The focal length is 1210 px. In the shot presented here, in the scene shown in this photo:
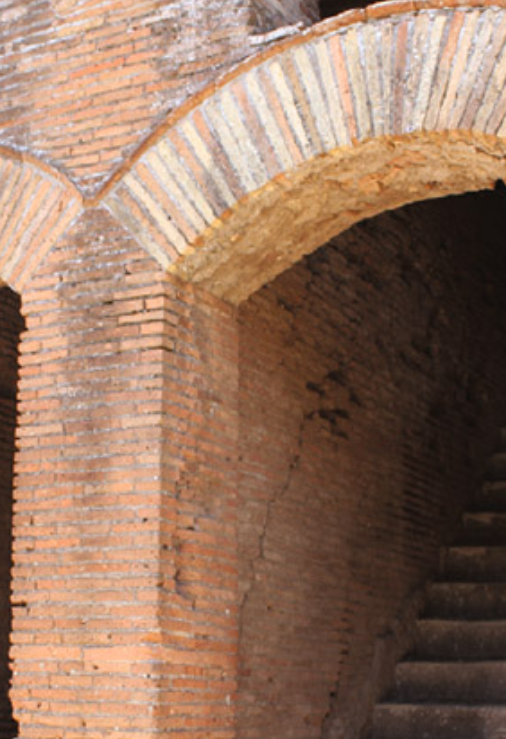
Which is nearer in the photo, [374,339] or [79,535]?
[79,535]

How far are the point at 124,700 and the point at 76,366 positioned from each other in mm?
1510

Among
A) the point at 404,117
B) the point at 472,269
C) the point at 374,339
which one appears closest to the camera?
the point at 404,117

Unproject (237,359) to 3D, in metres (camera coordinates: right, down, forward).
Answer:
(-0.07, -0.04, 5.83)

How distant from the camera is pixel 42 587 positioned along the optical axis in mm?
5309

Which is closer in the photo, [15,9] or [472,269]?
[15,9]

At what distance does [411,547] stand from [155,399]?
3094mm

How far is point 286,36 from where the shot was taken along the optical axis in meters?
5.39

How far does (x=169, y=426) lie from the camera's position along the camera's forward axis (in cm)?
524

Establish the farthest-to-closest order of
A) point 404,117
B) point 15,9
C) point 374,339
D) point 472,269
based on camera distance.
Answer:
1. point 472,269
2. point 374,339
3. point 15,9
4. point 404,117

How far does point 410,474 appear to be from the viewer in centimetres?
782

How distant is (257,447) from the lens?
19.9ft

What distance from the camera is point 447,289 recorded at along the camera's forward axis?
877cm

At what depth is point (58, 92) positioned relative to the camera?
5.95 metres

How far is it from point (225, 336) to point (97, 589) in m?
1.36

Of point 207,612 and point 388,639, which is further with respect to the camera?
point 388,639

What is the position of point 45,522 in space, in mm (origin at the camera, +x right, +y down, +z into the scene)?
(-931, 689, 5370)

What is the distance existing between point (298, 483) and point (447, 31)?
2488mm

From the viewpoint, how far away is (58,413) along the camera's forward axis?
5464mm

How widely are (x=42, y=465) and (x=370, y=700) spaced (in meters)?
2.72

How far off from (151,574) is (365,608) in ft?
7.65

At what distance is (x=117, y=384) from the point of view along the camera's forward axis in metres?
5.33

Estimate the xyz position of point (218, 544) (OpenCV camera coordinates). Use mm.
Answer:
(-160, 799, 5472)
